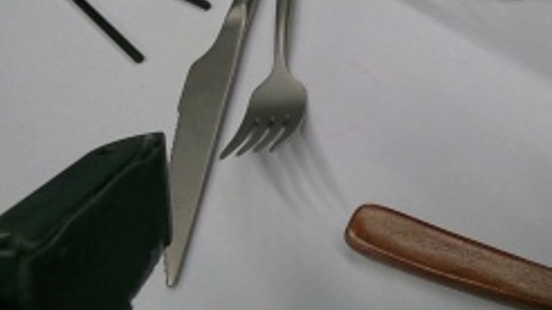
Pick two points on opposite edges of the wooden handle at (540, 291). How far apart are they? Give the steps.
True size ≈ 1.1 cm
Endpoints: (535, 309), (549, 268)
Size in pixels = sqrt((549 - 535)^2 + (309 - 268)^2) = 43 px
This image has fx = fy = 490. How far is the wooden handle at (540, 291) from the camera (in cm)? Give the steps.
Depth = focal length * true size / size in pixels = 490 * 1.1 / 43 = 12.5 cm
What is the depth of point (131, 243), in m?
0.07
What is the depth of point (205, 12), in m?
0.24
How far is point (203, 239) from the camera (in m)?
0.16
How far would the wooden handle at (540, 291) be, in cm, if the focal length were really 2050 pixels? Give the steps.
Depth = focal length * true size / size in pixels = 2050 * 1.1 / 43 = 52.4 cm
